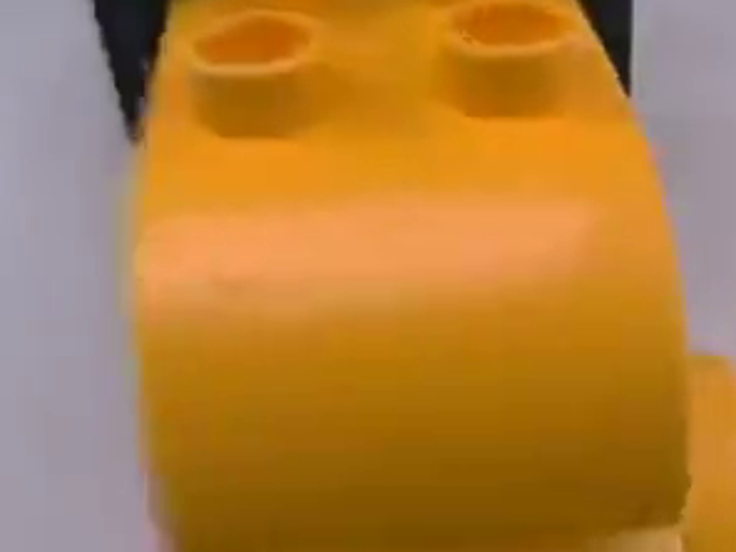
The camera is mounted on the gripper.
> From the camera, how far is the point at [16, 351]?
A) 0.156 m
B) 0.090 m
A) 0.156 m
> From the camera, how far is the point at [458, 162]?
A) 0.068 m
B) 0.097 m
A) 0.068 m
> From the camera, how far is the point at [530, 43]?
A) 0.022 m
B) 0.077 m
C) 0.011 m
D) 0.041 m
B) 0.077 m
> From the camera, how far is the point at [371, 3]?
A) 0.053 m
B) 0.147 m
C) 0.088 m
D) 0.244 m
C) 0.088 m
> From the camera, how far is the point at [33, 177]?
A) 0.189 m
B) 0.364 m
A) 0.189 m
> From the camera, how far is the point at [451, 187]?
A) 0.119 m
B) 0.066 m
B) 0.066 m
> In three-dimensional space, how far apart are the point at [458, 162] and the point at [451, 187]? Report lengths in metres.
0.003 m
> Measure how far the point at [371, 3] and the point at [389, 187] are from each other.
A) 0.028 m
B) 0.053 m
A) 0.028 m
